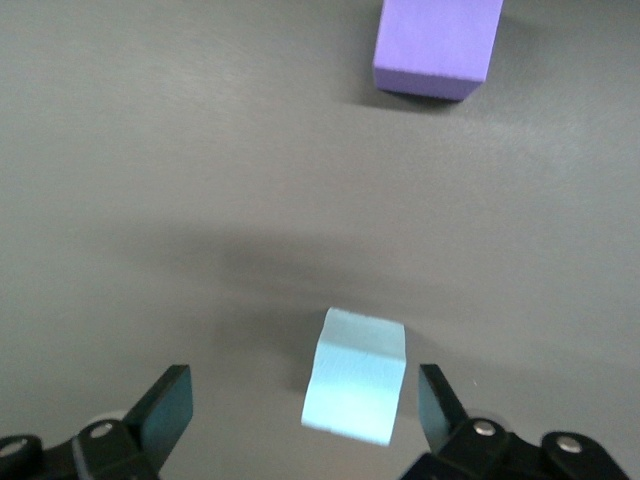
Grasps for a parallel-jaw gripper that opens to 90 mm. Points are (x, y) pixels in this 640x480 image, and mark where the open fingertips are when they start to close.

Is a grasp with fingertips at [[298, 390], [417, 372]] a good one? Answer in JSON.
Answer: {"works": true}

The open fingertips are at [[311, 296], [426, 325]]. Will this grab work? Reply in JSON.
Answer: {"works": false, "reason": "slips"}

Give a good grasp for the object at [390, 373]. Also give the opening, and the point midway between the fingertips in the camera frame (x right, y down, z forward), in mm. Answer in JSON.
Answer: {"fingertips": [[300, 357], [412, 383]], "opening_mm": 77, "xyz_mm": [23, 87, 263]}

